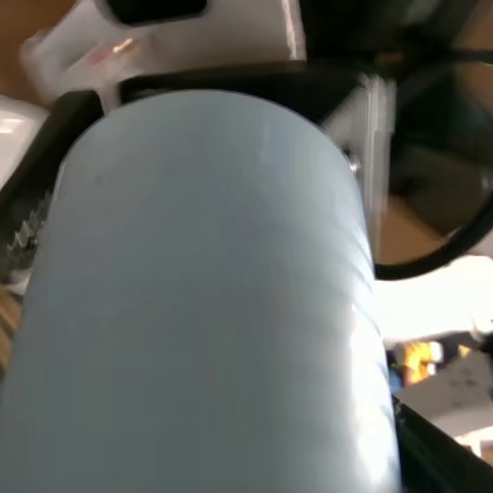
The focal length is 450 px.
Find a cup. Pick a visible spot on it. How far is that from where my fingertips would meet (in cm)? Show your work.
Where the fingertips would meet: at (196, 404), depth ≈ 9.5 cm
Cup: at (199, 301), depth ≈ 6.4 cm
Forward = object depth - fingertip depth = 6.4 - 9.5 = -3.1 cm
Right of the fingertips ≈ 0.1 cm
Down from the fingertips ≈ -2.6 cm
Distance = sqrt(forward^2 + right^2 + down^2) = sqrt((-3.1)^2 + 0.1^2 + (-2.6)^2) = 4.0 cm
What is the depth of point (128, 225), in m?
0.073
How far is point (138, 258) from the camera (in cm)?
6.8
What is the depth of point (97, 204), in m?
0.078
